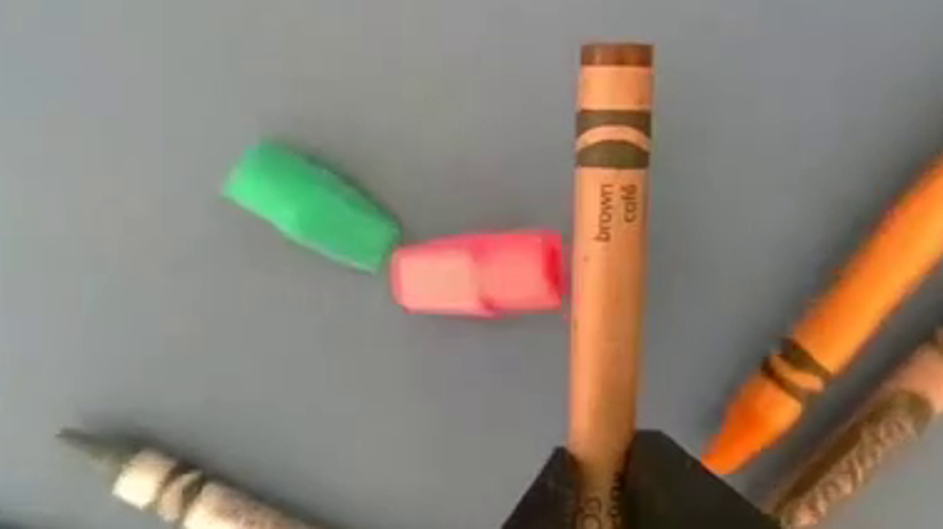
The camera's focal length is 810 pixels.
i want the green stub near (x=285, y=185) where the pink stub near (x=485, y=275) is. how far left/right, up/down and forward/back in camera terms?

Right by 28 mm; down by 12 mm; forward by 3 mm.

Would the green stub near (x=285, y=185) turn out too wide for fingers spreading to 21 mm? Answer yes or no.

No.

